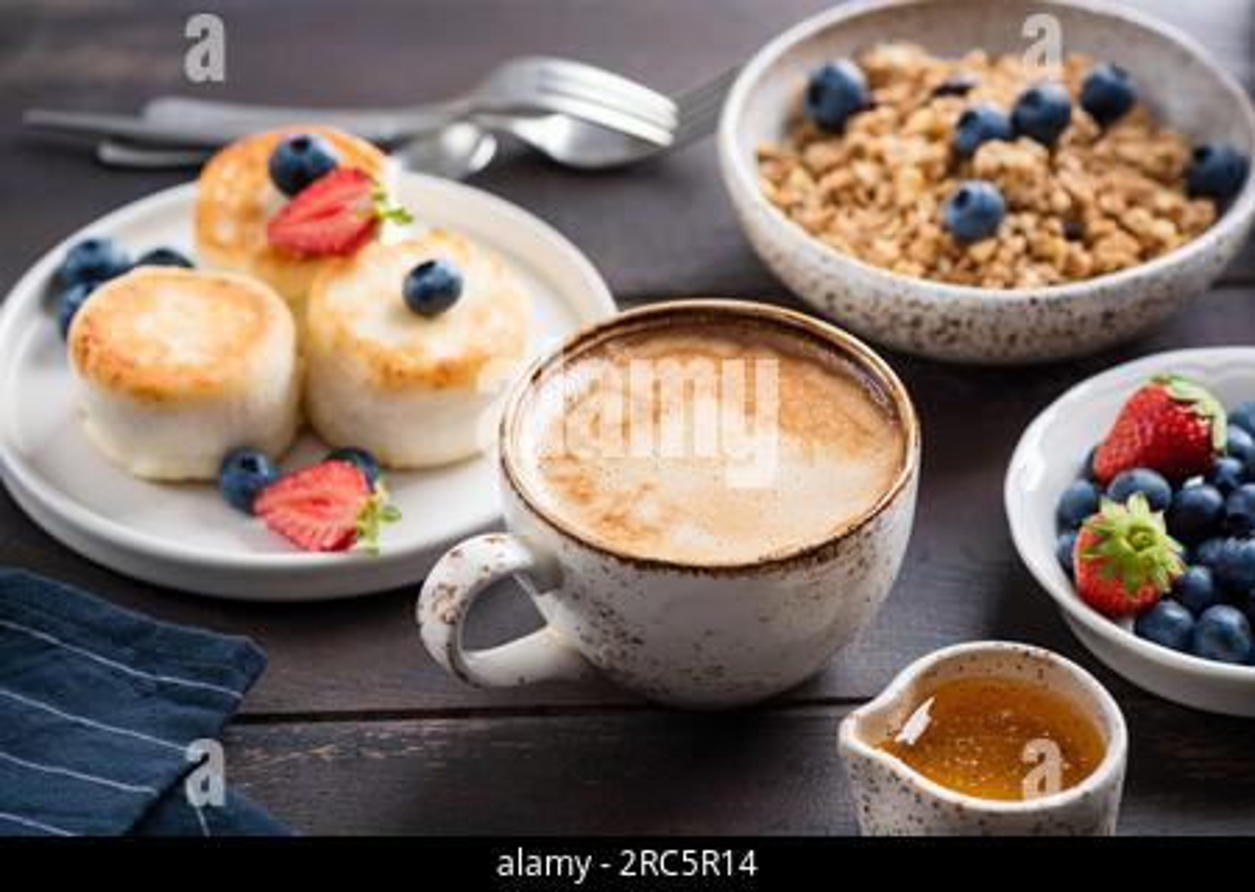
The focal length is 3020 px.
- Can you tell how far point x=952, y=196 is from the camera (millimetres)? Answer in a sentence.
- Seen from the camera, point x=952, y=196 lies at a depth of 864mm.
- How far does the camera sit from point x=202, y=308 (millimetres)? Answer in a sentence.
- From the viewpoint of this photo, point x=202, y=308 is 833mm away.
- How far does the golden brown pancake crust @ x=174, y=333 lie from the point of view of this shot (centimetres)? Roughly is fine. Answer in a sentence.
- The golden brown pancake crust @ x=174, y=333 has a depth from the camera of 83cm.
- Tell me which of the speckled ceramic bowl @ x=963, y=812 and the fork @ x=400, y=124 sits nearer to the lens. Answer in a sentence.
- In this photo, of the speckled ceramic bowl @ x=963, y=812 and the fork @ x=400, y=124, the one closer to the camera is the speckled ceramic bowl.
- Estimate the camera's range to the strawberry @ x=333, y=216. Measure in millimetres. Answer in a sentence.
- The strawberry @ x=333, y=216 lies at roughly 858mm from the camera.
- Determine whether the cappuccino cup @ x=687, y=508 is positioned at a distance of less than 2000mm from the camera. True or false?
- True
